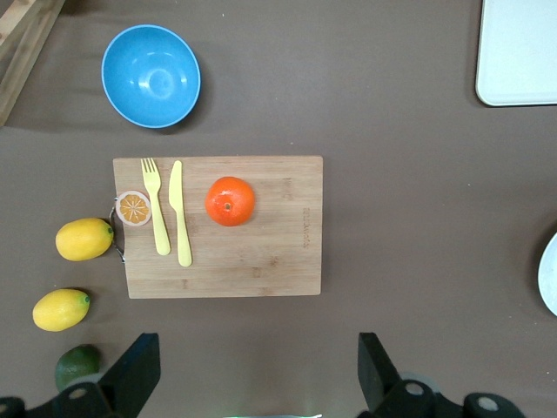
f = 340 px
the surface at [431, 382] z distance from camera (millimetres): 649
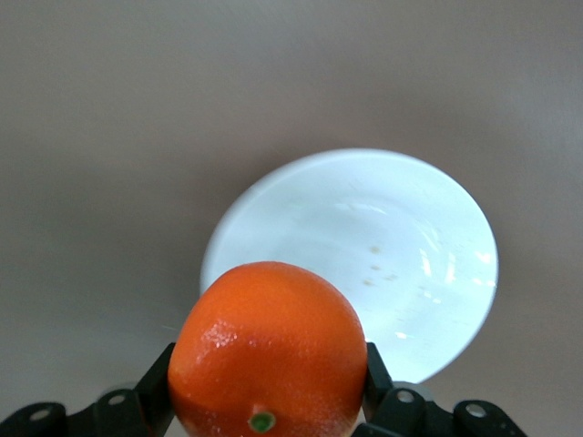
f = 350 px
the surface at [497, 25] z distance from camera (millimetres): 239
